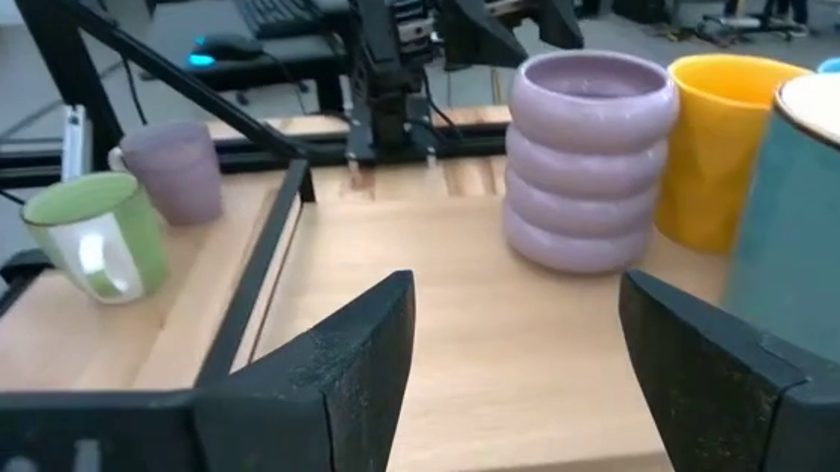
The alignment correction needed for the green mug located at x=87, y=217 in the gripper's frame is 333 millimeters left and 94 millimeters down.
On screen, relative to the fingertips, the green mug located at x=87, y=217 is higher.
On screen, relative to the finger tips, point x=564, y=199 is higher.
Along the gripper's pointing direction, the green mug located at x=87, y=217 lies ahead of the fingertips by 272 millimeters.
